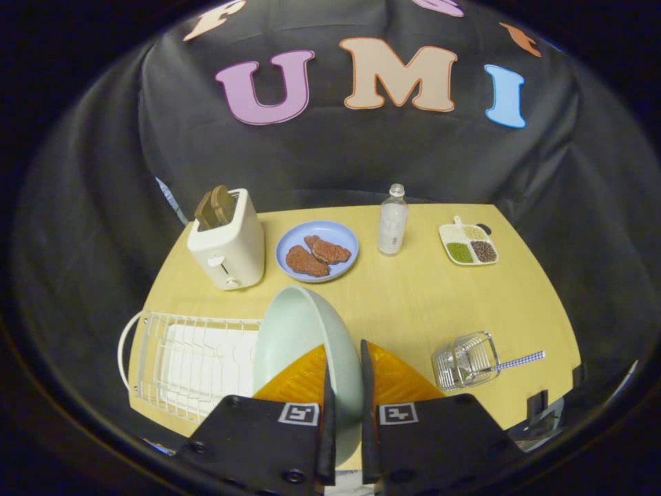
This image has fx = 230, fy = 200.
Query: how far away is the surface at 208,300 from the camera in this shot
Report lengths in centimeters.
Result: ~48.6 cm.
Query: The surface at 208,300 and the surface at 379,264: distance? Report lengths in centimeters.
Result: ~43.3 cm.
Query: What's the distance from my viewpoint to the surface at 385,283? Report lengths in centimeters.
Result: ~48.4 cm.
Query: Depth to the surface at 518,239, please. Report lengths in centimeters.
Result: ~53.2 cm.
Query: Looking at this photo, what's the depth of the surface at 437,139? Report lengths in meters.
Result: ~0.616 m.
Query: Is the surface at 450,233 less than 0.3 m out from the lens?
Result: Nope.
